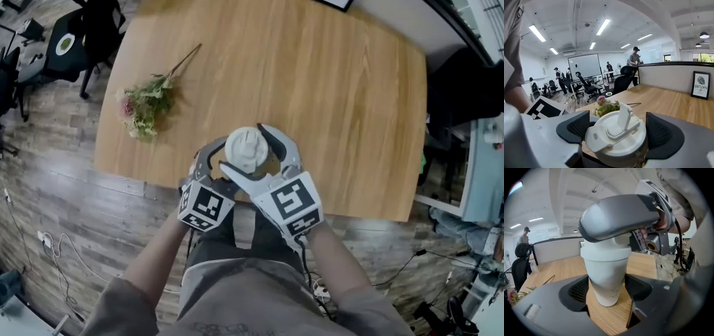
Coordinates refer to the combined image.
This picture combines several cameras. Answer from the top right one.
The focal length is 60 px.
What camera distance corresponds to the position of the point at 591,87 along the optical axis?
226.3 centimetres

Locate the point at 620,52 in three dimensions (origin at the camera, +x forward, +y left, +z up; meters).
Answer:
(6.126, -1.192, 3.384)

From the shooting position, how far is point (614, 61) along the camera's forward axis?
19.901 feet

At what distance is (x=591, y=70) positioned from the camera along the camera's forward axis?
2.62 metres

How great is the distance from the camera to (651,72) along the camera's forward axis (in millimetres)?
625

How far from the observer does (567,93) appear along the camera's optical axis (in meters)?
3.89

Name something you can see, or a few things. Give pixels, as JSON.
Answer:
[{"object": "lid", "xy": [617, 138]}, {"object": "flip spout raised", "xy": [624, 118]}]

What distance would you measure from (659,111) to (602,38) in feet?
19.01

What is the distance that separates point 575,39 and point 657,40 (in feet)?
20.01

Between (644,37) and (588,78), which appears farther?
(644,37)

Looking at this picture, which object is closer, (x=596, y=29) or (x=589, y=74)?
(x=589, y=74)

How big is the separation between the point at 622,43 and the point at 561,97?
6980mm

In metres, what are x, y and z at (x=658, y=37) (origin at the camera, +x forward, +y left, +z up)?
(3.307, -3.675, 3.630)

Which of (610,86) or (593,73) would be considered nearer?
(593,73)

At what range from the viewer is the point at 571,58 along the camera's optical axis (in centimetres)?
224.1

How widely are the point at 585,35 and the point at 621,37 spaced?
3.03m

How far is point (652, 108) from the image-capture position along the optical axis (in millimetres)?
325

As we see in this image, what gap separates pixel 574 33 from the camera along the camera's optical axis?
2966 mm
